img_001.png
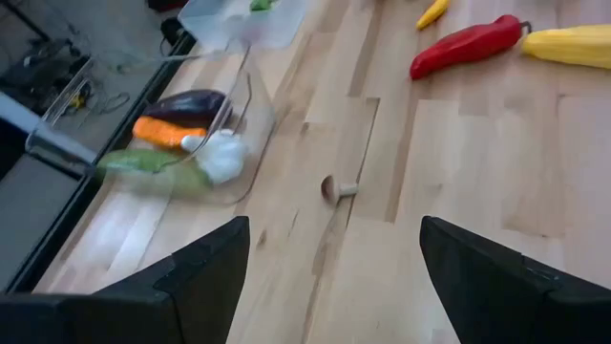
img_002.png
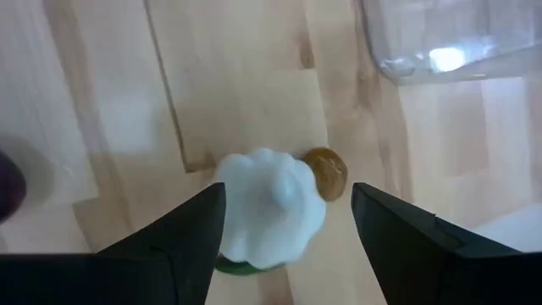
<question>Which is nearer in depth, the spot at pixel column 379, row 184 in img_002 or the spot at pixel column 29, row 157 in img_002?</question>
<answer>The spot at pixel column 29, row 157 in img_002.</answer>
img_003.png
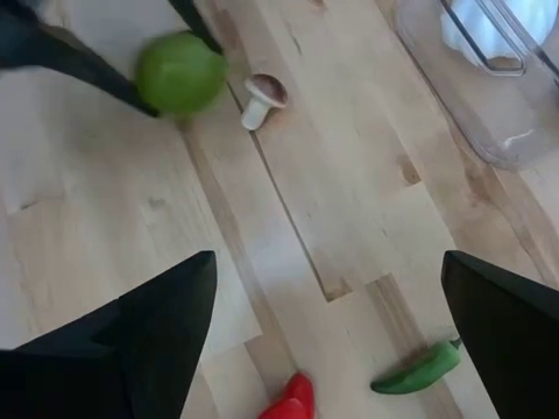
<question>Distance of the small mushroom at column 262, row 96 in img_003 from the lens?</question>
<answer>23.5 centimeters.</answer>
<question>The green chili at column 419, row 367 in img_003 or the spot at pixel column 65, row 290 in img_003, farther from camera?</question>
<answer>The spot at pixel column 65, row 290 in img_003.</answer>
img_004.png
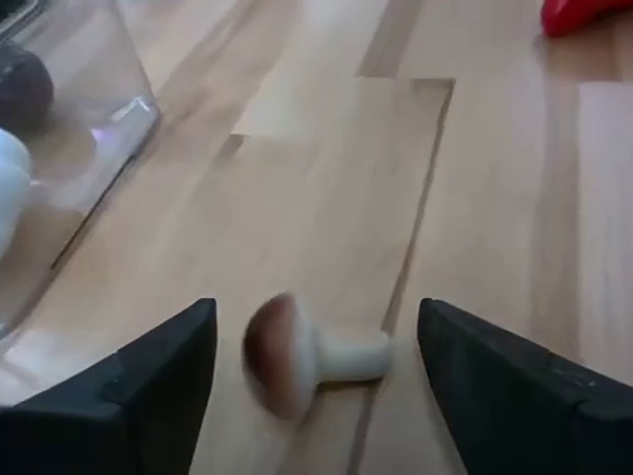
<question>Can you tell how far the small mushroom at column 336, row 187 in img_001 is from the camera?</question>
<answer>30.2 centimeters.</answer>
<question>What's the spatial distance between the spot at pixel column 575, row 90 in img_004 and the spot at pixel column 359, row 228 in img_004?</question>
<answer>9.9 centimeters.</answer>
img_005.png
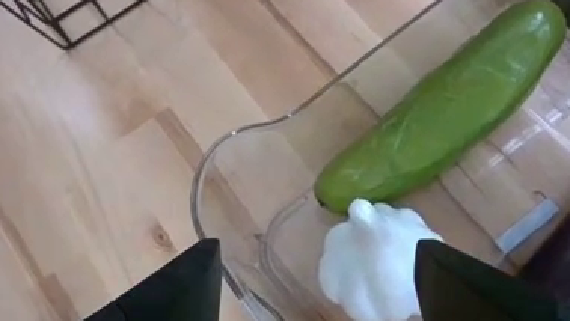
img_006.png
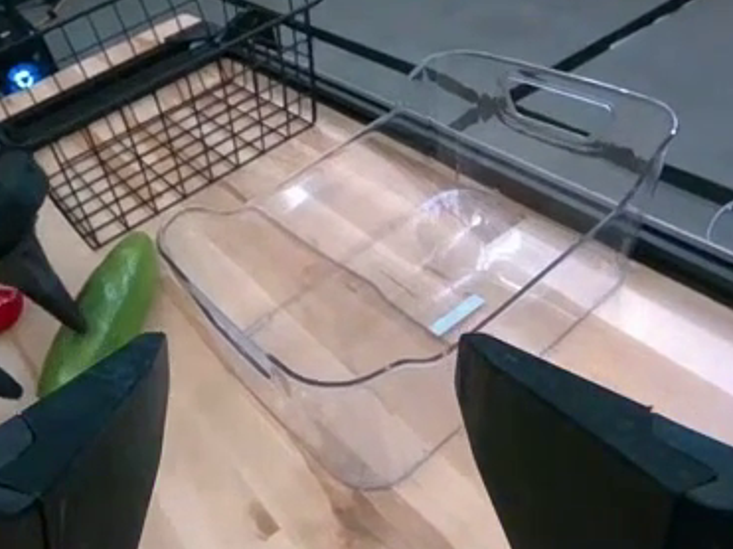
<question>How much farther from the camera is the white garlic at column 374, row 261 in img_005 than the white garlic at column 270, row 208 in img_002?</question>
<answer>9.6 centimeters.</answer>
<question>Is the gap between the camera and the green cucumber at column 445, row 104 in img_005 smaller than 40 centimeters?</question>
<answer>Yes.</answer>
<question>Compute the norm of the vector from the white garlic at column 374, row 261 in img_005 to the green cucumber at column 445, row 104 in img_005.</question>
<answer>8.8 centimeters.</answer>
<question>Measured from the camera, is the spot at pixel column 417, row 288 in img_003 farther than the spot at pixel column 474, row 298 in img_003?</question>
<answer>Yes.</answer>
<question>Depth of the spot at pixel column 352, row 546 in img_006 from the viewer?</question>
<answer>31.3 centimeters.</answer>
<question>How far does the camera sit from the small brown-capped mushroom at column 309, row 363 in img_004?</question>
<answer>9.3 centimeters.</answer>
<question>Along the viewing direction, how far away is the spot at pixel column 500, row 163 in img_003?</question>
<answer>23.0 centimeters.</answer>
